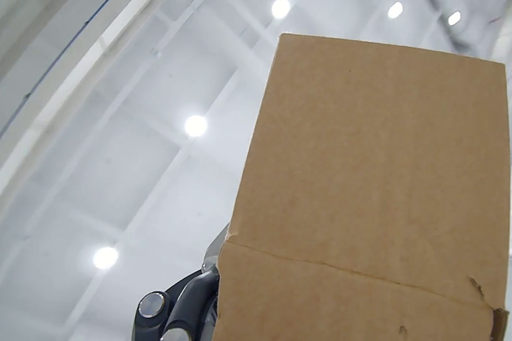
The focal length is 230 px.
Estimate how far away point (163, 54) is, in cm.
323.9
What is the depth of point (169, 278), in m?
3.818
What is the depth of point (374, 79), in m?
0.069
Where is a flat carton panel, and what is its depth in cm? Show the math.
Position in the image: (374, 229)
Opposite edges: (228, 231), (507, 261)
Size in pixels = sqrt((507 - 228)^2 + (261 - 231)^2) = 281 px
Real size: about 6.6 cm
Depth = focal length * real size / size in pixels = 230 * 6.6 / 281 = 5.4 cm
